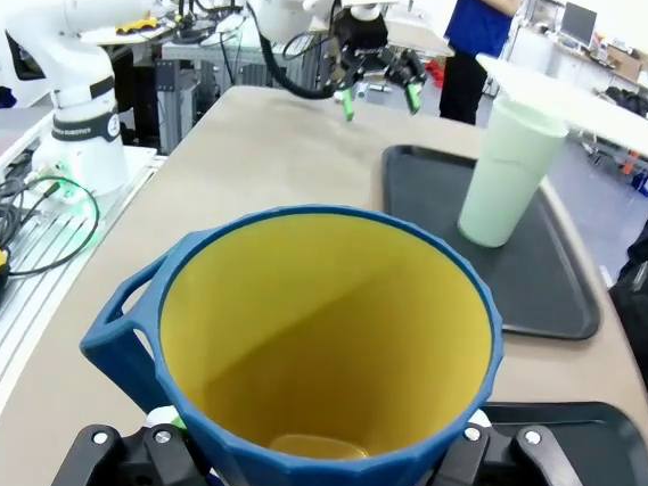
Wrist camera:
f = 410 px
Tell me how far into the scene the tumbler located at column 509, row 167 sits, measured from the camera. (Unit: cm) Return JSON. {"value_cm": 40.1}
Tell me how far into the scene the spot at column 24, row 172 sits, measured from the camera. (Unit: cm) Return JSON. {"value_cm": 62.9}
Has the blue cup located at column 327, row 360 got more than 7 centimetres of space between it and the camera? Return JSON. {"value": true}
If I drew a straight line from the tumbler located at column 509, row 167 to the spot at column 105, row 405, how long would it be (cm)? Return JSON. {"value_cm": 43.8}
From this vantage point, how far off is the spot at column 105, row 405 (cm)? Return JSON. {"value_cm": 26.7}
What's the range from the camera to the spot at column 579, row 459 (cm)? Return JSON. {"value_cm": 27.2}
